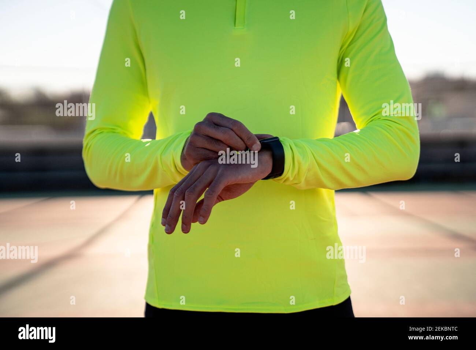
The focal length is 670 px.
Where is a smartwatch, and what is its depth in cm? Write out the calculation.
Pixel: (275, 155)
Opposite edges: (271, 137), (277, 177)
Span in the image = sqrt((277 - 271)^2 + (177 - 137)^2) = 40 px
Real span ≈ 6.4 cm
Distance from the camera = focal length * real span / span in the image = 670 * 6.4 / 40 = 107.2 cm
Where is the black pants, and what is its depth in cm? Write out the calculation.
Pixel: (312, 312)
Opposite edges: (144, 312), (352, 311)
Span in the image = sqrt((352 - 144)^2 + (312 - 311)^2) = 208 px
Real span ≈ 36.6 cm
Distance from the camera = focal length * real span / span in the image = 670 * 36.6 / 208 = 117.9 cm
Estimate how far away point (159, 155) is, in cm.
114.4
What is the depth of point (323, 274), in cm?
118.0
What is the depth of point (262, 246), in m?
1.166
